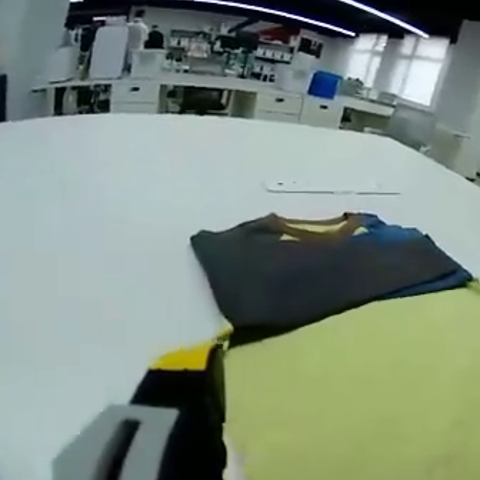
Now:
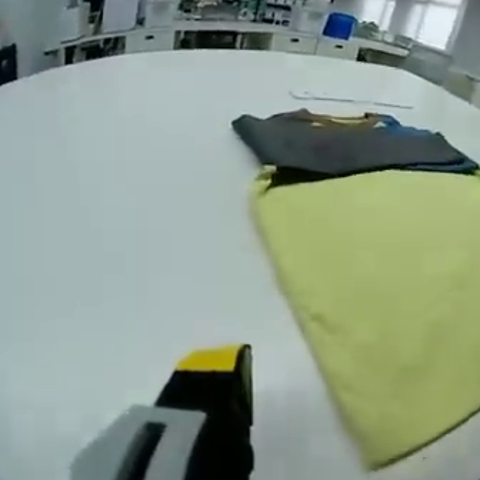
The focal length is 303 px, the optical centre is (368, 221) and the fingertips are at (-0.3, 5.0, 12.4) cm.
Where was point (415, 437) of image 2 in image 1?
out of view
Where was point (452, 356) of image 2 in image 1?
out of view
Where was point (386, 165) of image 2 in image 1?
[364, 298]
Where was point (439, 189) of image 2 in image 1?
[426, 320]
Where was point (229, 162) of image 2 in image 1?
[183, 293]
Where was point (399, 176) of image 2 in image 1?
[379, 308]
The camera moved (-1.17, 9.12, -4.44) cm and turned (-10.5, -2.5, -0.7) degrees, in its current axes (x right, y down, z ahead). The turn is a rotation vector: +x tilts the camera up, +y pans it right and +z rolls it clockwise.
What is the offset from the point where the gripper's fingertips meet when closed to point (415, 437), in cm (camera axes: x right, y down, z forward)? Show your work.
Same point in image 1: out of view, so can't triangulate
Depth by eye ≈ 13.0 cm
Right of the camera ≈ 2.5 cm
Down from the camera ≈ 11.6 cm
Offset = (right, down, depth) - fingertips = (2.5, 11.6, 13.0) - (-0.3, 5.0, 12.4) = (2.8, 6.6, 0.6) cm
Between the fingers? no
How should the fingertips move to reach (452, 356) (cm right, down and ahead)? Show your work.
Same point in image 1: out of view, so can't triangulate
Depth by eye ≈ 17.9 cm
Right of the camera ≈ 5.5 cm
Down from the camera ≈ 8.8 cm
Offset = (right, down, depth) - fingertips = (5.5, 8.8, 17.9) - (-0.3, 5.0, 12.4) = (5.8, 3.8, 5.5) cm
Between the fingers? no
